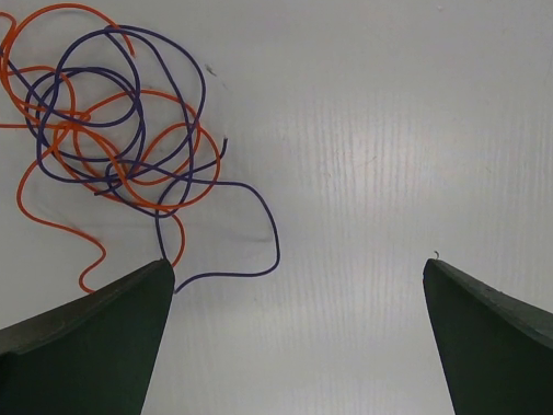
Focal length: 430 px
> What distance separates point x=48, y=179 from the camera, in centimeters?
about 23.3cm
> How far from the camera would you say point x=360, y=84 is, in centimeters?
about 24.2cm
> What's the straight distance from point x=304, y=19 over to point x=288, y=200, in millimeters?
about 100mm
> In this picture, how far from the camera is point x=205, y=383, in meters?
about 0.262m
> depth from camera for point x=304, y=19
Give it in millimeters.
about 234mm
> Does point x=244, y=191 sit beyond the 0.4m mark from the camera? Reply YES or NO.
NO
